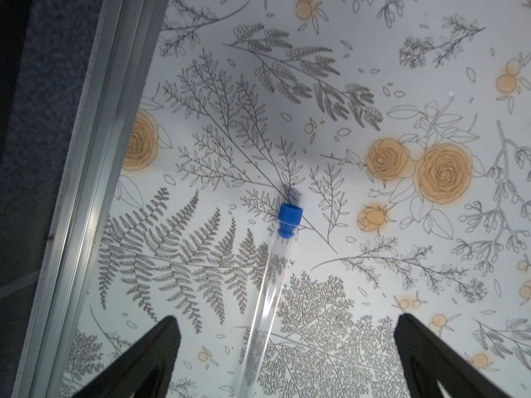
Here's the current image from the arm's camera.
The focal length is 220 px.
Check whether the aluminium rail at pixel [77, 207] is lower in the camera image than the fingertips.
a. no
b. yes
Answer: a
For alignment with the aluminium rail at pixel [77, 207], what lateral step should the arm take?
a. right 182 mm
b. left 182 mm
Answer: b
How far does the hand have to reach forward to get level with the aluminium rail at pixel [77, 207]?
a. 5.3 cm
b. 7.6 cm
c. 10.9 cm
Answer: c
